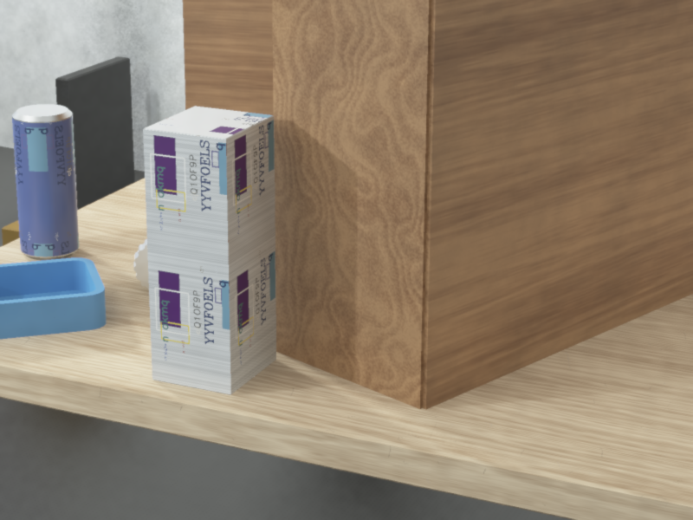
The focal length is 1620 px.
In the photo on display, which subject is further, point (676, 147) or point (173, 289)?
point (676, 147)

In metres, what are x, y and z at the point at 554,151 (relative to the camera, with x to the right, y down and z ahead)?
(0.155, -0.081, 1.201)

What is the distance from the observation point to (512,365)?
1227 mm

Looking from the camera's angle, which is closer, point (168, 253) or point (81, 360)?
point (168, 253)

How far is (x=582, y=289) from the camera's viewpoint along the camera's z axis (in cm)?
127.0

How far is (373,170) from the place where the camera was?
3.745 feet

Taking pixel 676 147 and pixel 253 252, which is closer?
pixel 253 252

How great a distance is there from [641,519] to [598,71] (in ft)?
1.156

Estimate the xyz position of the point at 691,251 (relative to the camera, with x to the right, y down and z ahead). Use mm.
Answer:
(293, -7, 1375)

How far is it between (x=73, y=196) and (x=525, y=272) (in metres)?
0.460

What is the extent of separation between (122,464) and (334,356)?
70.20 inches

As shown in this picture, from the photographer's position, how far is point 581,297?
50.10 inches

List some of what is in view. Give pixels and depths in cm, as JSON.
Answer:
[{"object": "can", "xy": [46, 181], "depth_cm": 143.8}]

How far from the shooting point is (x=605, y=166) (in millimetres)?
1253

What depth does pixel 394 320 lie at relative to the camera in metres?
1.162

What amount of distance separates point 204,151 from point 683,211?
1.447 feet

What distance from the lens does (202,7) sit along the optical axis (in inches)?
59.89

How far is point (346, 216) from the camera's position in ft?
3.845
